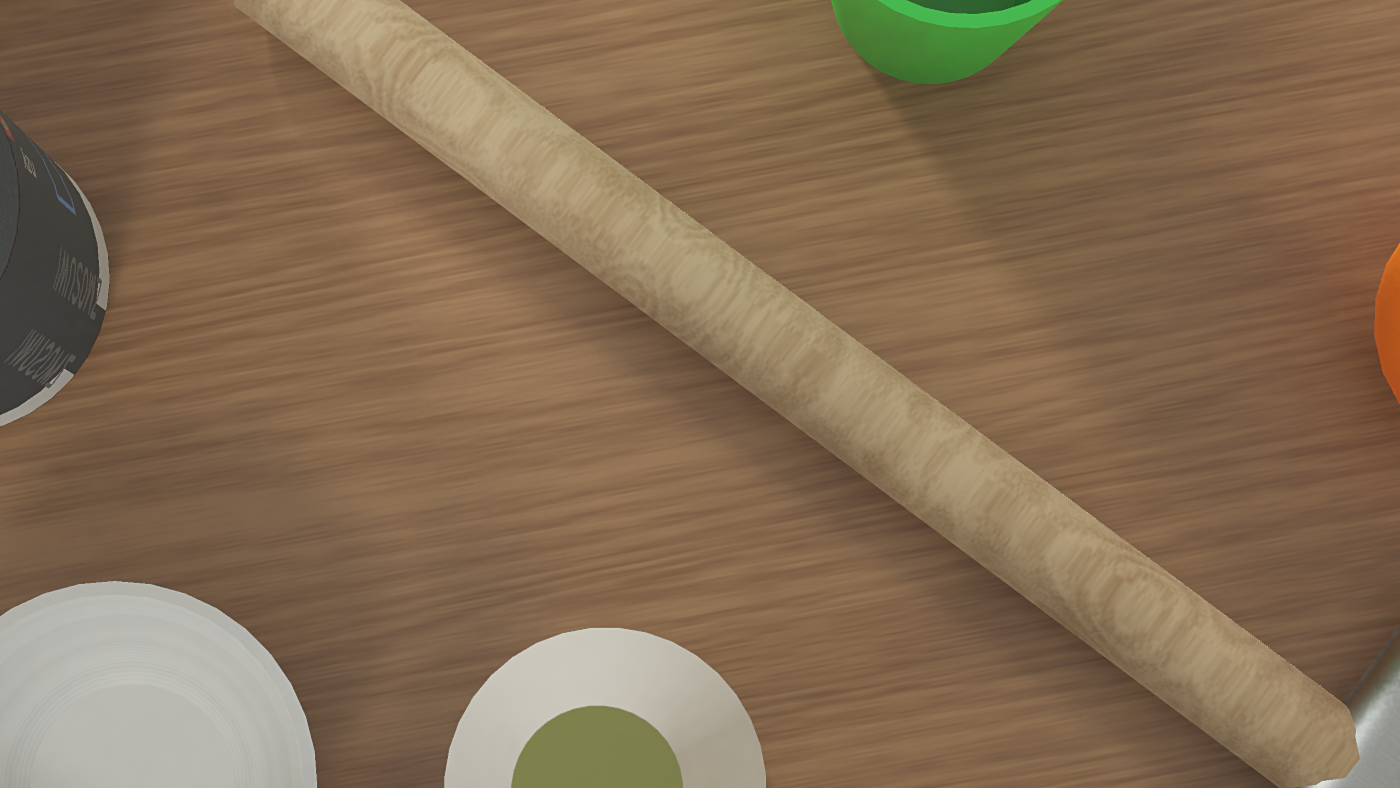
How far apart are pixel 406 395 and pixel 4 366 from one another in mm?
103

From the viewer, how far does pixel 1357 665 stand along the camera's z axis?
731 millimetres

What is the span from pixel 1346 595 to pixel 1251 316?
0.071 meters

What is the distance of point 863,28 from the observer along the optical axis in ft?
2.297

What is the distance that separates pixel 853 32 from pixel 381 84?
11.2 cm

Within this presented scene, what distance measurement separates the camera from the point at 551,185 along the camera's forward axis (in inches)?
28.25

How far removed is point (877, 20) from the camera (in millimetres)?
674

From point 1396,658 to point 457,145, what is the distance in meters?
0.249

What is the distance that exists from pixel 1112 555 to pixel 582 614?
12.6 cm

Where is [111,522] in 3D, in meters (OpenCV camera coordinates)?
(-0.141, 0.031, 0.733)

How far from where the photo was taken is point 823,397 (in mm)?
713

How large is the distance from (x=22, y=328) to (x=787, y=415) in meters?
0.178

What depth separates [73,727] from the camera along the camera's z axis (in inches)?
28.46

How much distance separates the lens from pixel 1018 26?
660 mm

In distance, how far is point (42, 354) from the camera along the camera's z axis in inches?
27.37

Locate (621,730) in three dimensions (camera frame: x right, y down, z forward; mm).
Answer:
(-14, 59, 534)

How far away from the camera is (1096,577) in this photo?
0.707 metres

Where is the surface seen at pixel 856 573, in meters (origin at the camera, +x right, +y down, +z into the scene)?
(0.037, 0.043, 0.733)
